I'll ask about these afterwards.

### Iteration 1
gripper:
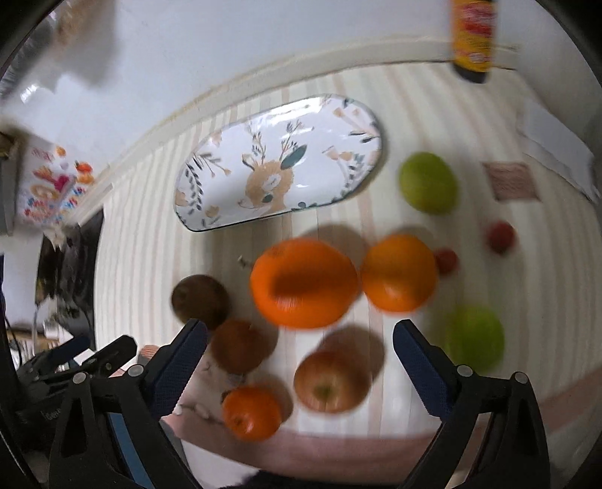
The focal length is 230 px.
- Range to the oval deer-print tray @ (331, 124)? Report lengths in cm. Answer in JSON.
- {"result_cm": 22.9}

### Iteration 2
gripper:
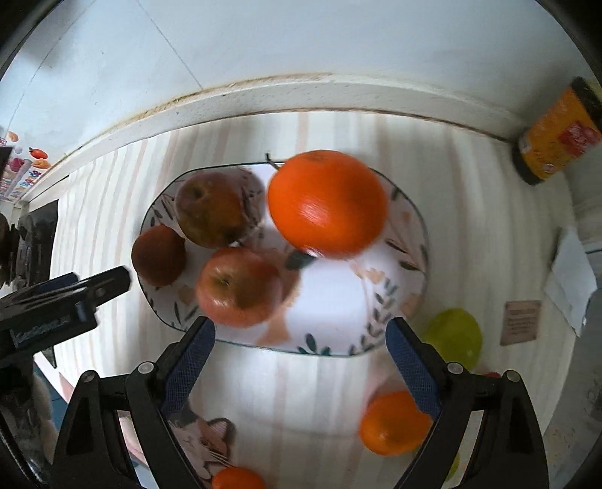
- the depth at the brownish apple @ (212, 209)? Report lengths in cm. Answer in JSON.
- {"result_cm": 15.7}
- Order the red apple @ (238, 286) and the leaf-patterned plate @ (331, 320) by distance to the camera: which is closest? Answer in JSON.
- {"result": "red apple"}
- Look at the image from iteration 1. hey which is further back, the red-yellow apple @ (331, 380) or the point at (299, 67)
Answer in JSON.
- {"result": "point at (299, 67)"}
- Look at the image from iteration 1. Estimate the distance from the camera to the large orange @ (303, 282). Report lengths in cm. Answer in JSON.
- {"result_cm": 15.8}

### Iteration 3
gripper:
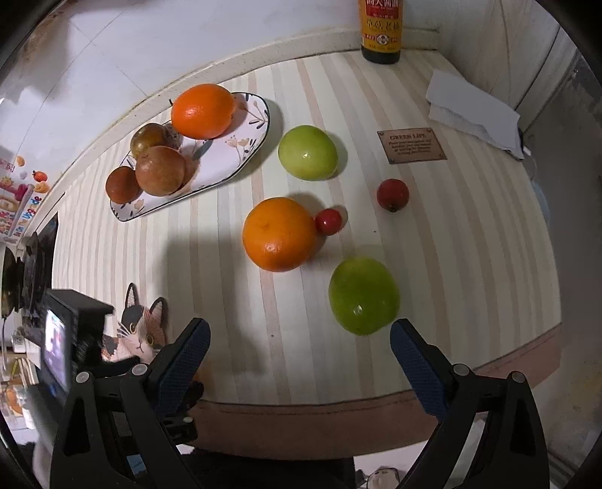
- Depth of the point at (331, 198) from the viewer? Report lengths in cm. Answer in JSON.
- {"result_cm": 22.3}
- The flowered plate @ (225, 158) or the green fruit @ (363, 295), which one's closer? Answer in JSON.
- {"result": "green fruit"}
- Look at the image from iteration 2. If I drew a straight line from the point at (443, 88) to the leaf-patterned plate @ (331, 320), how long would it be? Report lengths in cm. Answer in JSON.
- {"result_cm": 26.0}

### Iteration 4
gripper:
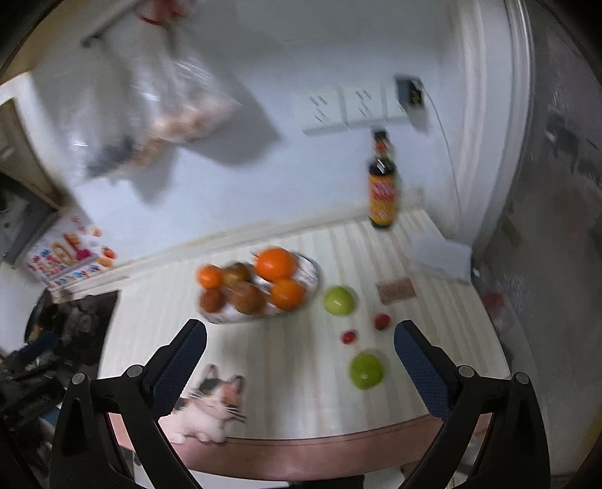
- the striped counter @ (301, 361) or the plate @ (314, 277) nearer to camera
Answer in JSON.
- {"result": "striped counter"}
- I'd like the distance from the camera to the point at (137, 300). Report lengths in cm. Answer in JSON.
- {"result_cm": 56.5}
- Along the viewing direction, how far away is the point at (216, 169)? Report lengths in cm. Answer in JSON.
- {"result_cm": 45.4}

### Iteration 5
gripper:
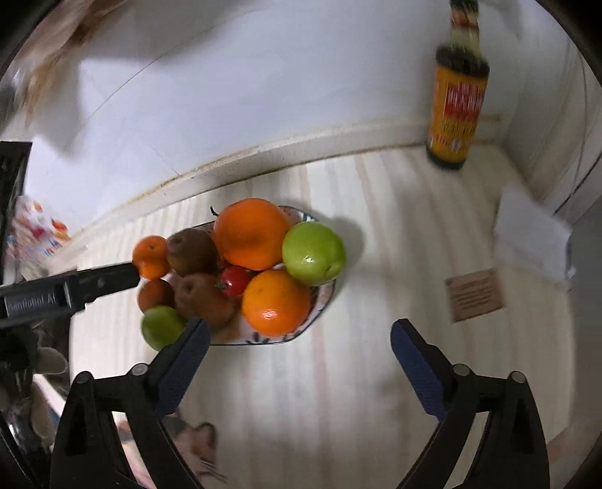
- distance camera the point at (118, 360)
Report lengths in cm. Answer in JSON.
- {"result_cm": 27.6}
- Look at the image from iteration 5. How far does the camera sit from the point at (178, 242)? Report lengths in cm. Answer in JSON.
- {"result_cm": 24.1}
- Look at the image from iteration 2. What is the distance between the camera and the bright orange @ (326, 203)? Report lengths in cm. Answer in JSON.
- {"result_cm": 13.0}
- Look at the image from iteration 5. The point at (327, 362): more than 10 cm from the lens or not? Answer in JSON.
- {"result": true}
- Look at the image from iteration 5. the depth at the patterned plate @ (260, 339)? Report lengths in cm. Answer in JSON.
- {"result_cm": 21.6}
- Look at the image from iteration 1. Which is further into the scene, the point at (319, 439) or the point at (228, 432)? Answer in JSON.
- {"result": "point at (228, 432)"}
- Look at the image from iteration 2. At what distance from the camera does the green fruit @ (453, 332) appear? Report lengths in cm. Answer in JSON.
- {"result_cm": 13.8}
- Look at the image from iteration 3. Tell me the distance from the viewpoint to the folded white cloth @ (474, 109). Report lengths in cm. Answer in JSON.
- {"result_cm": 18.8}
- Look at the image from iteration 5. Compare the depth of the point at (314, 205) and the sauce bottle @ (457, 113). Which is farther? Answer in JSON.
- {"result": "point at (314, 205)"}
